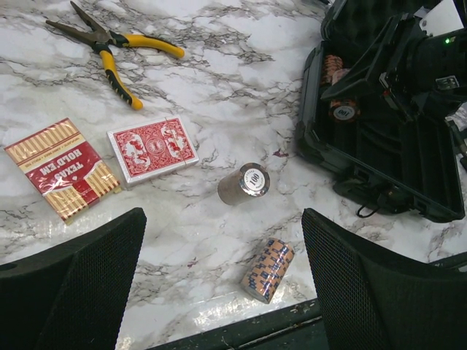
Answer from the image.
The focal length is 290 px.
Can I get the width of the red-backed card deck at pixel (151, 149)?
~8.8 cm
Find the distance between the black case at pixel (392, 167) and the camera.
~49.2 cm
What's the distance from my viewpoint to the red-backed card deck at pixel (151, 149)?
~33.3 cm
